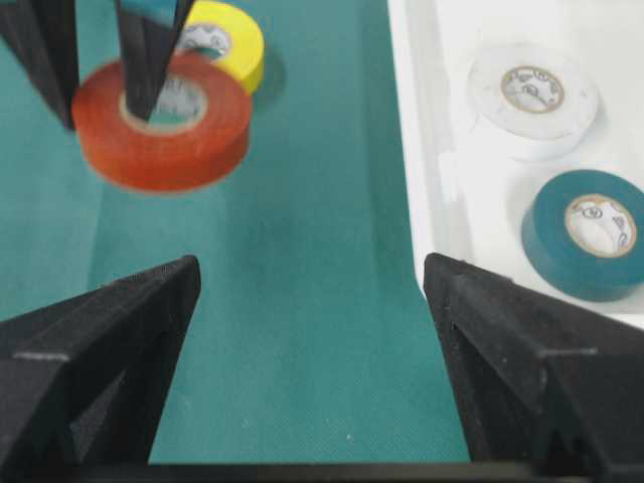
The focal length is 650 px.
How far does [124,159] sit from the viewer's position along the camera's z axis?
17.0cm

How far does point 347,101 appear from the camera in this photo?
39.1 cm

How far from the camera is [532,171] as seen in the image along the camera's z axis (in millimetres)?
376

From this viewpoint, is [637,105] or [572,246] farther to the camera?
[637,105]

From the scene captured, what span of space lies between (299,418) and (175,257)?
0.339 feet

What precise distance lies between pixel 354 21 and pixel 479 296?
0.348 metres

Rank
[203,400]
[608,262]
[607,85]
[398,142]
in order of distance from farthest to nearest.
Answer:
[607,85] > [398,142] > [608,262] > [203,400]

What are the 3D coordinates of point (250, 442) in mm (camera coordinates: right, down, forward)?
(-30, 84, 290)

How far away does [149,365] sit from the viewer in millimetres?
130

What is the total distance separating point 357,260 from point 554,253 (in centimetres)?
9.9

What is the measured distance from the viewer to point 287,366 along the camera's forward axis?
0.308 meters

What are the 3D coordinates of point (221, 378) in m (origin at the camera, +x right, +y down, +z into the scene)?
(-0.044, 0.058, 0.303)

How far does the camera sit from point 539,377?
0.291 feet

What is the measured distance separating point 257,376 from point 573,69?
0.261m

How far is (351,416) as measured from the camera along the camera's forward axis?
29.8 cm

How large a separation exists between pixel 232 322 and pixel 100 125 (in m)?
0.157

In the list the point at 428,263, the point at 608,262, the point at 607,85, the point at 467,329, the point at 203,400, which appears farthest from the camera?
the point at 607,85

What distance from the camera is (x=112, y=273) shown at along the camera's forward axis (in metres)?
0.326

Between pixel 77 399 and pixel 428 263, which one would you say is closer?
pixel 77 399

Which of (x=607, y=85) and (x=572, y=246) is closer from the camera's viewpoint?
(x=572, y=246)

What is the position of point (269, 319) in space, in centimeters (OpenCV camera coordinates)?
(-2.4, 3.2, 31.9)

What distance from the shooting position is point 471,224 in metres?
0.355

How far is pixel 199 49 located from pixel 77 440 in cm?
33.0
